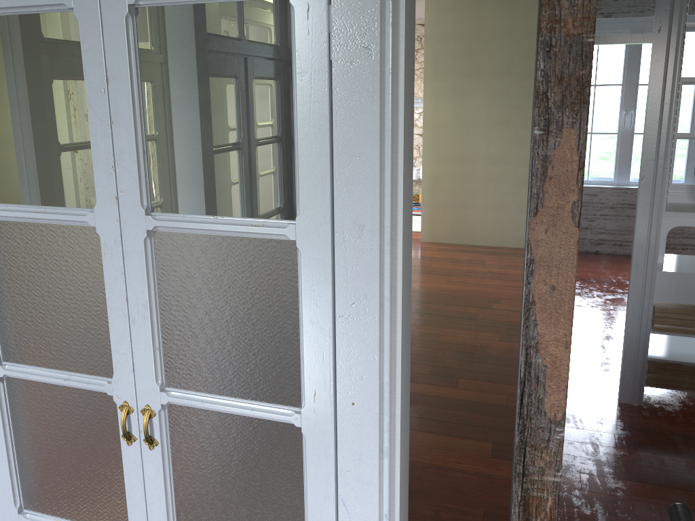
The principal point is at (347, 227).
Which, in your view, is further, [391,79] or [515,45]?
[515,45]

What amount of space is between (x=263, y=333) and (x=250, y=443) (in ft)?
0.94

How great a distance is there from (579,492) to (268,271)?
2.35 meters

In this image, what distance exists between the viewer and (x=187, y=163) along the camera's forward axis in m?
1.31

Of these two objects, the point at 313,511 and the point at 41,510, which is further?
the point at 41,510

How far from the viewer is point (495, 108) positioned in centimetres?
718

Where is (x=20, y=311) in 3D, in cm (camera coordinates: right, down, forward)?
(-84, 22, 155)

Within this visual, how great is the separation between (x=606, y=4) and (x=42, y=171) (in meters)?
3.08

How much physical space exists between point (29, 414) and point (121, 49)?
40.0 inches

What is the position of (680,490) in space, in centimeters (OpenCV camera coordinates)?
(160, 127, 289)

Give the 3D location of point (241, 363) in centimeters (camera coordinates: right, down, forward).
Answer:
(-24, 31, 137)

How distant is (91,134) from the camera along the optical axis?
4.42ft

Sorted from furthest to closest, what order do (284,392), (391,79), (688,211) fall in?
(688,211) → (284,392) → (391,79)

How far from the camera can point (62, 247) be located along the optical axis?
1461 millimetres

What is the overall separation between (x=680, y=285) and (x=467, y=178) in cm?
411

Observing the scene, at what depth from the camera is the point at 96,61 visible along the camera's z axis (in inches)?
51.4

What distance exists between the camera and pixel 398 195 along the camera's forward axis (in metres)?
1.18

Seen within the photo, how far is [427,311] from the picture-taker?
5.31 meters

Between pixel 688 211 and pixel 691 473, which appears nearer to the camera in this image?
pixel 691 473

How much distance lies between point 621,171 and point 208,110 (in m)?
6.74

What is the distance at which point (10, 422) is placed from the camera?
5.39 ft

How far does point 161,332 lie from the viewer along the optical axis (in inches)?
56.1

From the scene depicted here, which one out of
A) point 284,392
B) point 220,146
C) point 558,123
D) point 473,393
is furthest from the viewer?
point 473,393
